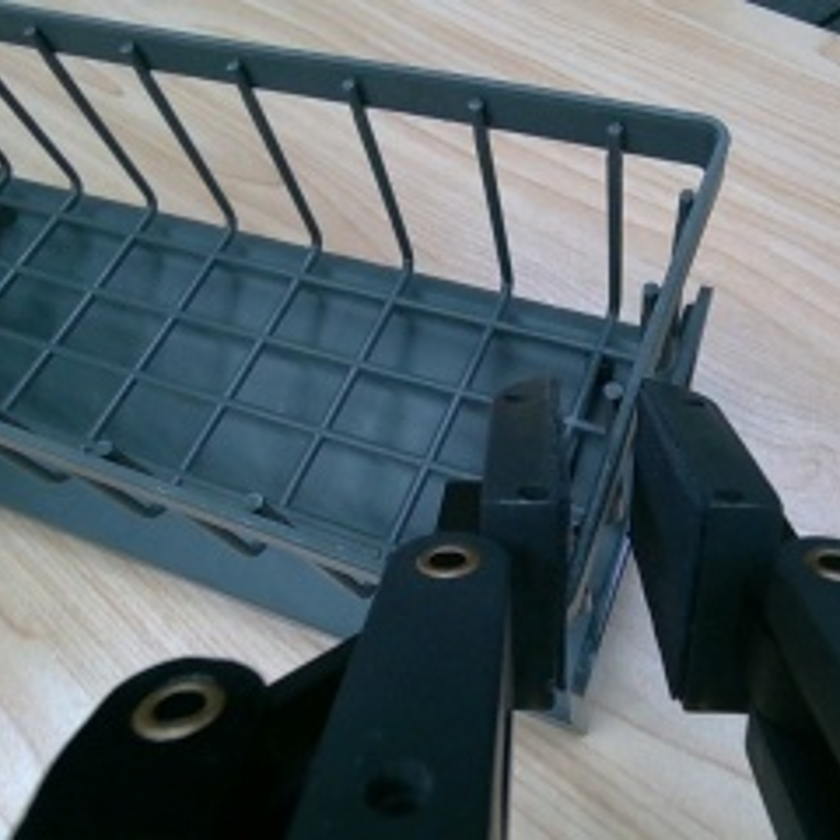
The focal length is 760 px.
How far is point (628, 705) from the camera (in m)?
0.183
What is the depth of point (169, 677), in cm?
6.1
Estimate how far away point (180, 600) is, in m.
0.207
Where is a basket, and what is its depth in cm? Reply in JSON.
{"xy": [134, 323], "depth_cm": 22.2}
